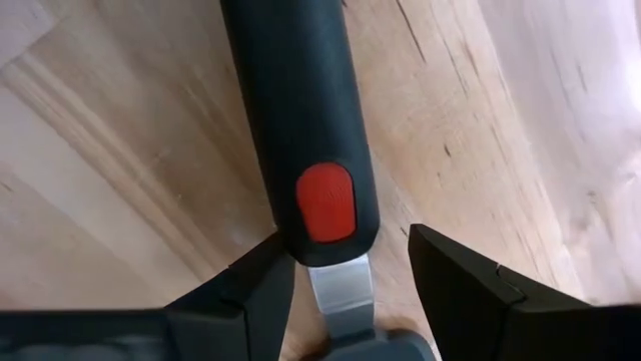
The planar move that aligns the end effector with the handle located at (x=287, y=33) is 0.02 m left and 0.06 m up.
